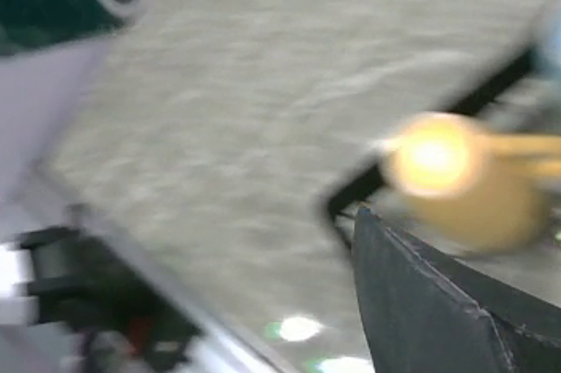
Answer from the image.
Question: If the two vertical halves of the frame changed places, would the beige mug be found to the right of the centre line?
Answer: no

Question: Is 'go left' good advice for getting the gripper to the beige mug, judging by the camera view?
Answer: no

